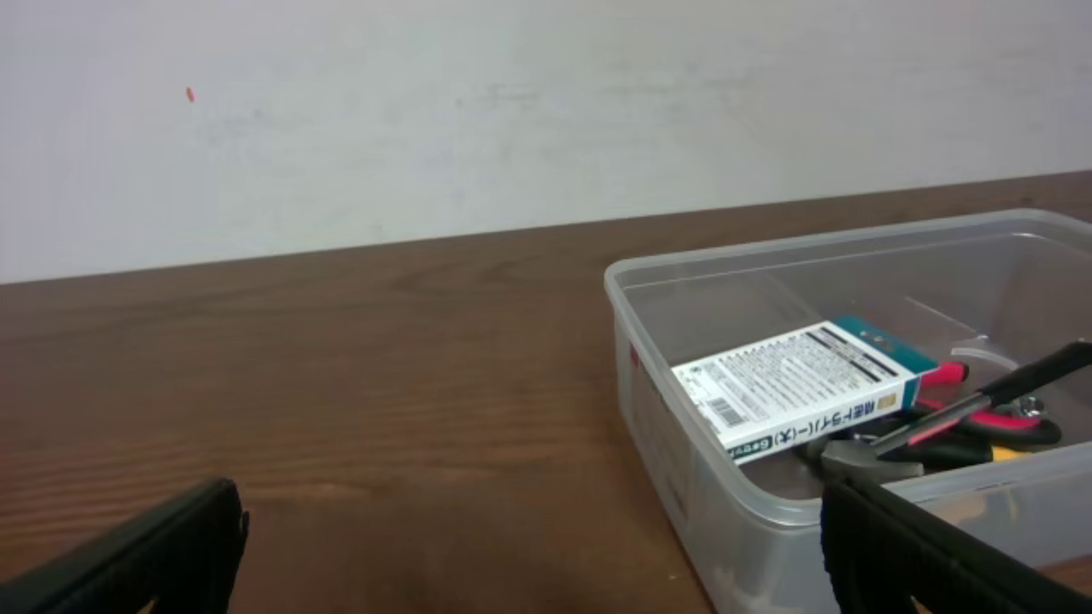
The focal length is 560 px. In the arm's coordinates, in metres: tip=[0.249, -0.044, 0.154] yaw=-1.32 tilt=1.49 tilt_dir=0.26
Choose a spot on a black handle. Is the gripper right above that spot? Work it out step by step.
Black handle: at (1051, 367)
Going straight down, the gripper lands: below the image
Error right in the image ≈ 0.276 m
Error up in the image ≈ 0.183 m
Image right, in the arm's axes = (cos(yaw), sin(yaw)) = (cos(-1.32), sin(-1.32)) = (0.248, -0.969)
Image up, in the arm's axes = (-sin(yaw), cos(yaw)) = (0.969, 0.248)
Move = error right × image right + error up × image up = 0.276 × (0.248, -0.969) + 0.183 × (0.969, 0.248) = (0.246, -0.222) m
Target = tip + move = (0.249, -0.044) + (0.246, -0.222) = (0.495, -0.266) m
Distance to move = √(0.246² + (-0.222)²) = 0.331 m
Lined up (within 0.02 m)? 0.331 ≥ 0.02, so no
